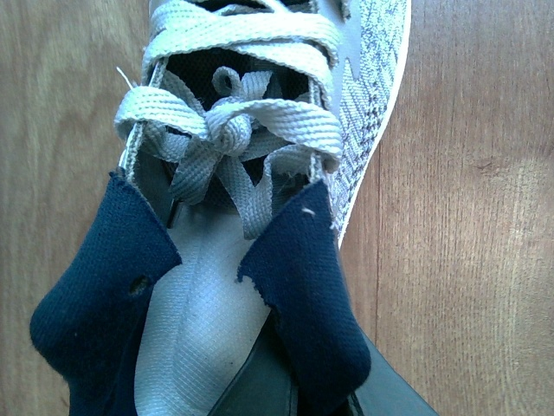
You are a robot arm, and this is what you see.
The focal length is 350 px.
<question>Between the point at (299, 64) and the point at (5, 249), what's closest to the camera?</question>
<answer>The point at (299, 64).</answer>
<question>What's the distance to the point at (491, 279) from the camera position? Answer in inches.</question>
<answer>~6.5 in.</answer>
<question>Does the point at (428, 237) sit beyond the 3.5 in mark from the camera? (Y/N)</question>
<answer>Y.</answer>
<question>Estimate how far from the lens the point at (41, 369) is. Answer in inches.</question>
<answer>~7.4 in.</answer>
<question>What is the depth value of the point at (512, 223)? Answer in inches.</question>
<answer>~6.3 in.</answer>
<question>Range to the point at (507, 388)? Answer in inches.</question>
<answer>~6.7 in.</answer>
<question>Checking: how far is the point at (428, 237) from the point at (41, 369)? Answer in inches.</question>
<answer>~8.5 in.</answer>
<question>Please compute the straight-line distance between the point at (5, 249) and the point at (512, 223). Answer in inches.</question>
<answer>~10.0 in.</answer>
